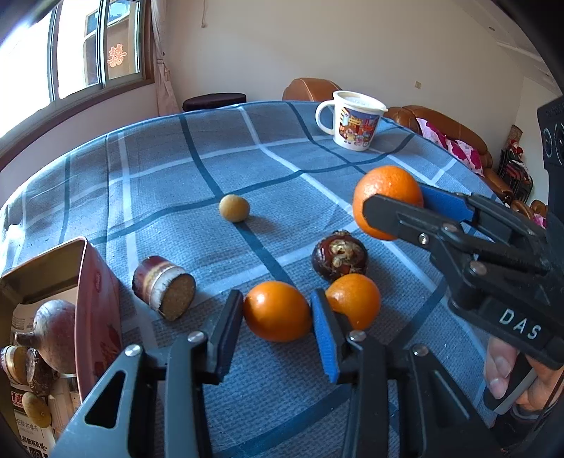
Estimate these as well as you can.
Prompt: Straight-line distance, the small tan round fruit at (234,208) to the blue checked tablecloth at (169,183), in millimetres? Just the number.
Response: 114

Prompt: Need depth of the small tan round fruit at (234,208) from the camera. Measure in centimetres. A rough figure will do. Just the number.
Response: 19

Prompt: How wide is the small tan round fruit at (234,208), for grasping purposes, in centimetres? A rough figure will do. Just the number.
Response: 3

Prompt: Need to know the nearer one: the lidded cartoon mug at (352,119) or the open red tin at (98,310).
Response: open red tin

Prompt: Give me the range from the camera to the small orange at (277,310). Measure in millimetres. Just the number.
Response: 103

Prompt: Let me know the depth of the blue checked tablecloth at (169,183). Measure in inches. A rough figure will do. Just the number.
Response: 9

